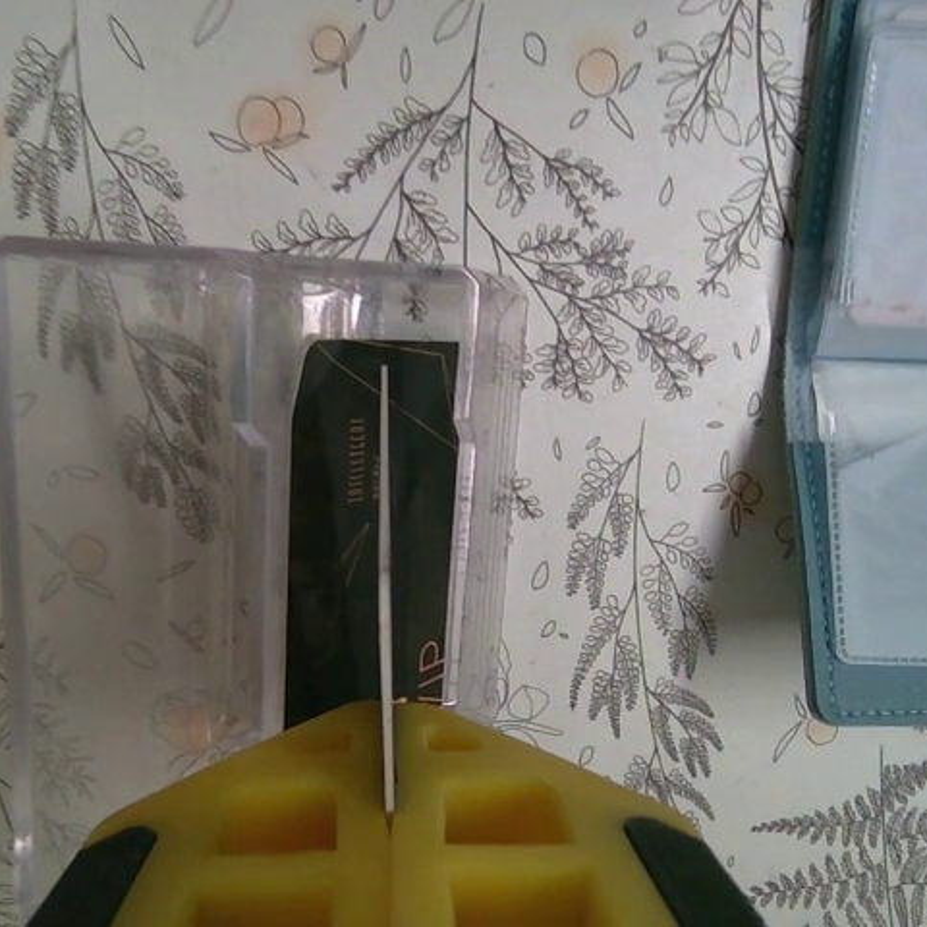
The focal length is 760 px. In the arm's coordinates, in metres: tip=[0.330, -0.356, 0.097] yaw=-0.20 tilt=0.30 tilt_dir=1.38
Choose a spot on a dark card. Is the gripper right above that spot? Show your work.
Dark card: at (333, 549)
Where the gripper would land: (388, 645)
Error right in the picture: about -0.008 m
Error up in the picture: about 0.016 m
Picture right, in the arm's axes = (cos(yaw), sin(yaw)) = (cos(-0.20), sin(-0.20)) = (0.980, -0.199)
Picture up, in the arm's axes = (-sin(yaw), cos(yaw)) = (0.199, 0.980)
Move = error right * picture right + error up * picture up = -0.008 * (0.980, -0.199) + 0.016 * (0.199, 0.980) = (-0.005, 0.017) m
New position = tip + move = (0.330, -0.356) + (-0.005, 0.017) = (0.325, -0.339) m
Distance to move = sqrt((-0.005)^2 + 0.017^2) = 0.018 m
Lined up (within 0.02 m)? 0.018 < 0.02, so yes
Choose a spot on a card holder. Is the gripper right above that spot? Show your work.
Card holder: at (885, 342)
Where the gripper would land: (388, 645)
Error right in the picture: about 0.104 m
Error up in the picture: about 0.048 m
Picture right, in the arm's axes = (cos(yaw), sin(yaw)) = (cos(-0.20), sin(-0.20)) = (0.980, -0.199)
Picture up, in the arm's axes = (-sin(yaw), cos(yaw)) = (0.199, 0.980)
Move = error right * picture right + error up * picture up = 0.104 * (0.980, -0.199) + 0.048 * (0.199, 0.980) = (0.111, 0.026) m
New position = tip + move = (0.330, -0.356) + (0.111, 0.026) = (0.441, -0.330) m
Distance to move = sqrt(0.111^2 + 0.026^2) = 0.114 m
Lined up (within 0.02 m)? 0.114 >= 0.02, so no
